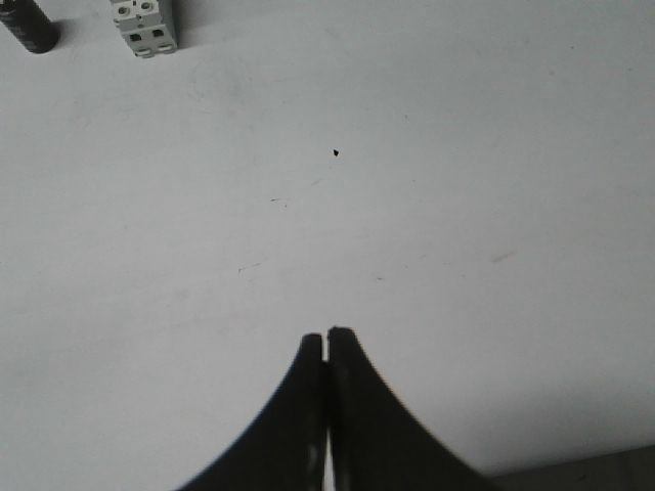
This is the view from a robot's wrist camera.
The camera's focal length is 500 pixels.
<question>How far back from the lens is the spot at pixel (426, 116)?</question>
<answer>Around 38.0 centimetres.</answer>
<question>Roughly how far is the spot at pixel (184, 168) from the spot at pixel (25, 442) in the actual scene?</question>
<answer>Approximately 20.6 centimetres.</answer>
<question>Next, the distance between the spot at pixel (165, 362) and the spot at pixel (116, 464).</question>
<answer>They're about 6.4 centimetres apart.</answer>
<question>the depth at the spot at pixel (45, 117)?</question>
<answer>40.0 centimetres or so.</answer>
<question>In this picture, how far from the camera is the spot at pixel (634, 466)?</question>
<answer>It's 28.8 centimetres away.</answer>
